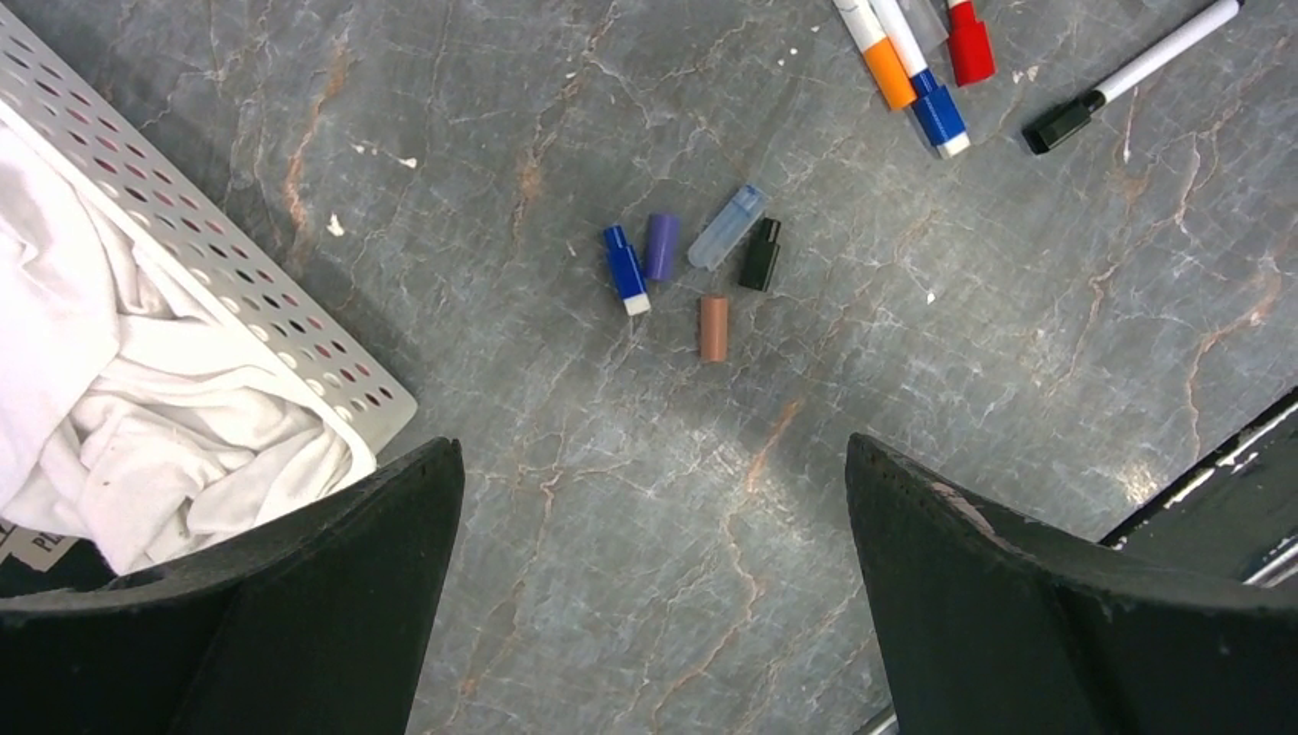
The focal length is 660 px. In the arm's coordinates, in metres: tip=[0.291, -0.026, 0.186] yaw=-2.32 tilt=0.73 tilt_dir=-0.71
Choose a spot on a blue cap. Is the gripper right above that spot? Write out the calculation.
Blue cap: at (623, 268)
Where the gripper would land: (666, 351)
Offset right in the image: about -0.019 m
Offset up in the image: about 0.041 m
Image right, in the arm's axes = (cos(yaw), sin(yaw)) = (cos(-2.32), sin(-2.32)) = (-0.681, -0.732)
Image up, in the arm's axes = (-sin(yaw), cos(yaw)) = (0.732, -0.681)
Move = offset right * image right + offset up * image up = -0.019 * (-0.681, -0.732) + 0.041 * (0.732, -0.681) = (0.043, -0.014) m
Target = tip + move = (0.291, -0.026) + (0.043, -0.014) = (0.334, -0.040) m
Distance to move = sqrt(0.043^2 + (-0.014)^2) = 0.045 m
Lined up (within 0.02 m)? 0.045 >= 0.02, so no
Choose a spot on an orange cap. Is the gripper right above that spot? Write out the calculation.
Orange cap: at (880, 54)
Where the gripper would land: (666, 351)
Offset right in the image: about 0.096 m
Offset up in the image: about 0.134 m
Image right, in the arm's axes = (cos(yaw), sin(yaw)) = (cos(-2.32), sin(-2.32)) = (-0.681, -0.732)
Image up, in the arm's axes = (-sin(yaw), cos(yaw)) = (0.732, -0.681)
Move = offset right * image right + offset up * image up = 0.096 * (-0.681, -0.732) + 0.134 * (0.732, -0.681) = (0.033, -0.162) m
Target = tip + move = (0.291, -0.026) + (0.033, -0.162) = (0.324, -0.188) m
Distance to move = sqrt(0.033^2 + (-0.162)^2) = 0.165 m
Lined up (within 0.02 m)? 0.165 >= 0.02, so no
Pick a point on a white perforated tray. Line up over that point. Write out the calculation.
White perforated tray: at (55, 114)
Where the gripper would land: (666, 351)
Offset right in the image: about -0.236 m
Offset up in the image: about 0.101 m
Image right, in the arm's axes = (cos(yaw), sin(yaw)) = (cos(-2.32), sin(-2.32)) = (-0.681, -0.732)
Image up, in the arm's axes = (-sin(yaw), cos(yaw)) = (0.732, -0.681)
Move = offset right * image right + offset up * image up = -0.236 * (-0.681, -0.732) + 0.101 * (0.732, -0.681) = (0.235, 0.104) m
Target = tip + move = (0.291, -0.026) + (0.235, 0.104) = (0.526, 0.078) m
Distance to move = sqrt(0.235^2 + 0.104^2) = 0.257 m
Lined up before the move (within 0.02 m)? 0.257 >= 0.02, so no
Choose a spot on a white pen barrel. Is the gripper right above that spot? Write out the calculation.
White pen barrel: at (1170, 54)
Where the gripper would land: (666, 351)
Offset right in the image: about 0.226 m
Offset up in the image: about 0.134 m
Image right, in the arm's axes = (cos(yaw), sin(yaw)) = (cos(-2.32), sin(-2.32)) = (-0.681, -0.732)
Image up, in the arm's axes = (-sin(yaw), cos(yaw)) = (0.732, -0.681)
Move = offset right * image right + offset up * image up = 0.226 * (-0.681, -0.732) + 0.134 * (0.732, -0.681) = (-0.056, -0.257) m
Target = tip + move = (0.291, -0.026) + (-0.056, -0.257) = (0.235, -0.283) m
Distance to move = sqrt((-0.056)^2 + (-0.257)^2) = 0.263 m
Lined up (within 0.02 m)? 0.263 >= 0.02, so no
